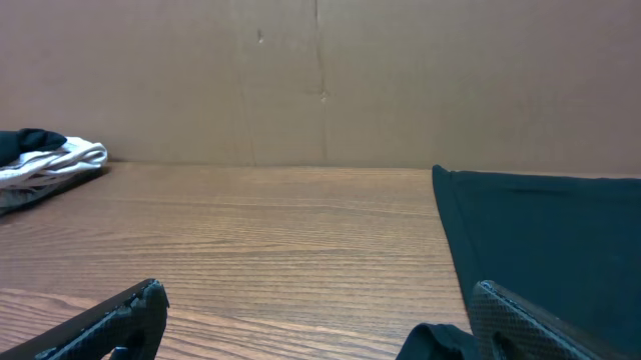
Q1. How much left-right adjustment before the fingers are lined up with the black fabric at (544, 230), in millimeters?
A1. 288 millimeters to the right, more or less.

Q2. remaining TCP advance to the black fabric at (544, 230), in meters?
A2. It's 0.277 meters.

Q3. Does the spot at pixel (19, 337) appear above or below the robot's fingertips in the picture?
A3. The spot at pixel (19, 337) appears below the robot's fingertips in the picture.

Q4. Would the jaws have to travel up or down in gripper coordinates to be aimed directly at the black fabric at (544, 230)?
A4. The gripper should go down.

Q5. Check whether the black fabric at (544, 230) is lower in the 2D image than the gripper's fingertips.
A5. No.

